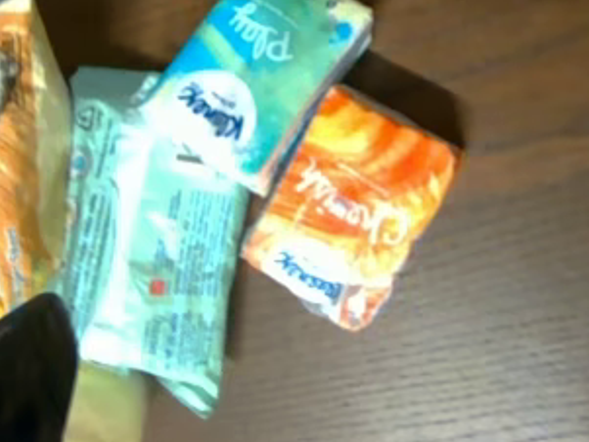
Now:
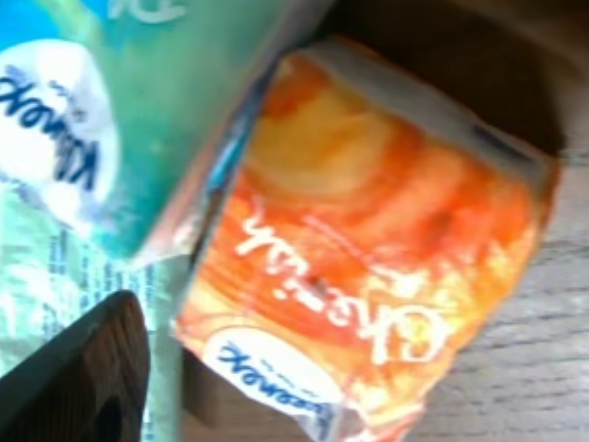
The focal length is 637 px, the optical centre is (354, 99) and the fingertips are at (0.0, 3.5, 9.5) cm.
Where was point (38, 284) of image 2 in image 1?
[159, 225]
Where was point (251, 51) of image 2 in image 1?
[321, 78]
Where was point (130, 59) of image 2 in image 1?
[264, 77]
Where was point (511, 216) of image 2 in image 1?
[440, 160]
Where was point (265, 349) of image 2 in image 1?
[306, 248]
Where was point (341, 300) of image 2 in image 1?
[355, 207]
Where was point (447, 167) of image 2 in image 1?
[410, 135]
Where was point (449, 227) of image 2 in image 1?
[410, 166]
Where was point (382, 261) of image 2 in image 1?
[377, 183]
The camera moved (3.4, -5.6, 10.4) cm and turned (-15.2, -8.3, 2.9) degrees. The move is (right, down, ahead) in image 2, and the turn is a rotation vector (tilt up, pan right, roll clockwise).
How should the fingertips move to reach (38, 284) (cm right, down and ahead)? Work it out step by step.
Same point in image 1: (159, 225)
Lens distortion: small
Corrected for the turn = (159, 225) rotated by (15.2, 8.3, -2.9) degrees = (261, 60)
Disparity in y = 60 − 284 = -224 px
Pixels from centre = 60 − 99 = -39 px
Depth = (focal length × move down − pixels from centre × move ahead) / disparity = (637 × (-5.6) − (-39) × 10.4) / (-224) = (-3567.2 − (-405.6)) / (-224) = -3161.6 / (-224) = 14.1 cm
Right of the camera = (x − centre x) × depth / focal length = (38 − 354) × 14.1 / 637 = -7.0 cm
Down from the camera = (y − centre y) × depth / focal length = (284 − 99) × 14.1 / 637 = 4.1 cm
Offset = (right, down, depth) − fingertips = (-7.0, 4.1, 14.1) − (0.0, 3.5, 9.5) = (-7.0, 0.6, 4.6) cm
Between the fingers? no
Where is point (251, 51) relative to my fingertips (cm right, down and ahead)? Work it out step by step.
Same point in image 1: (321, 78)
Lens distortion: small
Corrected for the turn = (321, 78) rotated by (15.2, 8.3, -2.9) degrees = (409, -98)
Disparity in x = 409 − 251 = 158 px
Pixels from centre = 409 − 354 = 55 px
Depth = (focal length × move right − pixels from centre × move ahead) / disparity = (637 × 3.4 − 55 × 10.4) / 158 = (2165.8 − 572) / 158 = 1593.8 / 158 = 10.1 cm
Right of the camera = (x − centre x) × depth / focal length = (251 − 354) × 10.1 / 637 = -1.6 cm
Down from the camera = (y − centre y) × depth / focal length = (51 − 99) × 10.1 / 637 = -0.8 cm
Offset = (right, down, depth) − fingertips = (-1.6, -0.8, 10.1) − (0.0, 3.5, 9.5) = (-1.6, -4.3, 0.6) cm
Between the fingers? no
